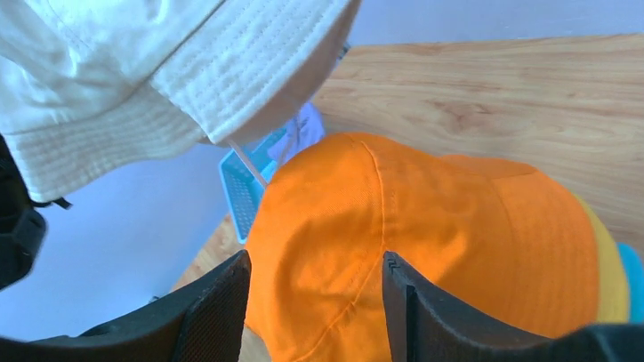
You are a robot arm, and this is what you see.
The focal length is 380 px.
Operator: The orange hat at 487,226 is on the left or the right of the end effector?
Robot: right
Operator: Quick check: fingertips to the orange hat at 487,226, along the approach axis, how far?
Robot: 4.2 cm
